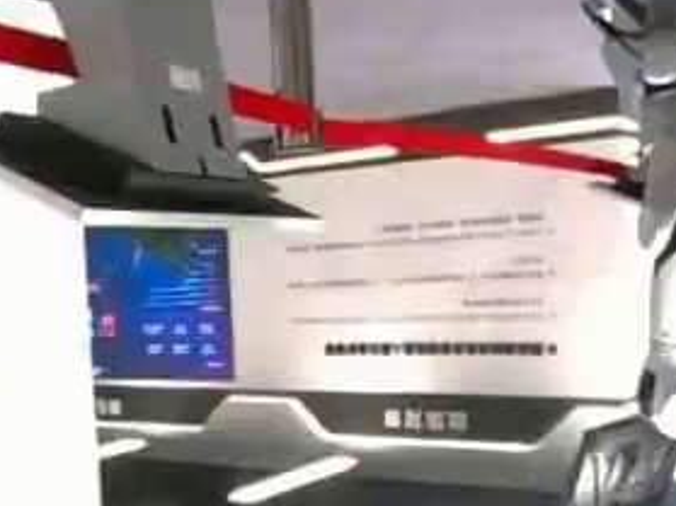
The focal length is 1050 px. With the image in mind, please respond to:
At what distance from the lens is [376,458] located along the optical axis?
8462 millimetres

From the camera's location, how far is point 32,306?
3656 mm

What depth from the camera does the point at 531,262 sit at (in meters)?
7.925

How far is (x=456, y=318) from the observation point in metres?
8.154

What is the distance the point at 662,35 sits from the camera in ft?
5.851

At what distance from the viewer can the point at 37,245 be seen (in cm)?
371.2

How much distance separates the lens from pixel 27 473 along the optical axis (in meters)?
3.577

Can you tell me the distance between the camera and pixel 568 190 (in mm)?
7823

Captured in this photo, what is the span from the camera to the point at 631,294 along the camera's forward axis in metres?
7.679
